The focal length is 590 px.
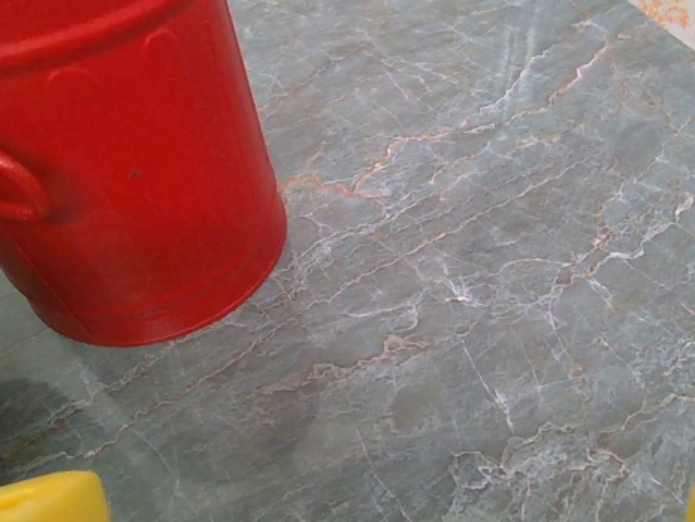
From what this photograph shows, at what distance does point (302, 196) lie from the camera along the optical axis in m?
0.225

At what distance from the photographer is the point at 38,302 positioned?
0.179m

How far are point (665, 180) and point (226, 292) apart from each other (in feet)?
0.555

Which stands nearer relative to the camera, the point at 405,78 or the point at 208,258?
the point at 208,258

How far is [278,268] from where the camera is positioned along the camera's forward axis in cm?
20.3

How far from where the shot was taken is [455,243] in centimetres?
20.4

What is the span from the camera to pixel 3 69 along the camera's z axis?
115mm

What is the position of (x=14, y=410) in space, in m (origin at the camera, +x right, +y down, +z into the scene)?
(-0.097, 0.044, 0.176)

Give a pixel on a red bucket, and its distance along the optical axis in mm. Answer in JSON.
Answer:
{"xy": [90, 133], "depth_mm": 129}

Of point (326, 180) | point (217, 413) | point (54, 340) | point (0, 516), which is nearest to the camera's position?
point (0, 516)

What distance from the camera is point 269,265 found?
0.652 ft

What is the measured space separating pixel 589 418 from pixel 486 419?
29 millimetres

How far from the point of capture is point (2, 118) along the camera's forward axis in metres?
0.121

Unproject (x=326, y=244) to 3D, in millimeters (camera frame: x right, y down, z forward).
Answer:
(-7, -6, 208)

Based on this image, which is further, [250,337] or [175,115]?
[250,337]

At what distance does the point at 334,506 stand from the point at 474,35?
0.239 meters

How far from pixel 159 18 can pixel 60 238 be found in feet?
0.192

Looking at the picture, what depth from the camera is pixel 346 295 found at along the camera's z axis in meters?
0.193
